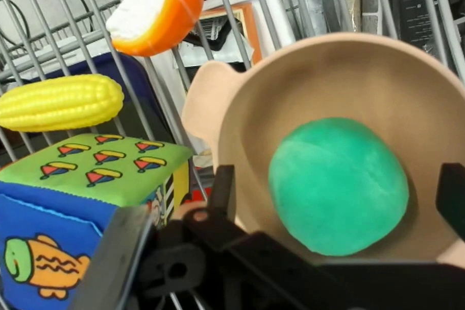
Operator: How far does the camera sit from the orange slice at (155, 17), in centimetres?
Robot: 18.6 centimetres
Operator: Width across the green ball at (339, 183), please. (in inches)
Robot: 2.3 inches
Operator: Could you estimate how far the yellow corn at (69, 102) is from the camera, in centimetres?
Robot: 21.4 centimetres
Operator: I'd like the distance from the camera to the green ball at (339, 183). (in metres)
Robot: 0.163 metres
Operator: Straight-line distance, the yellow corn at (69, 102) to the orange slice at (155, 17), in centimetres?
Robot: 7.5 centimetres
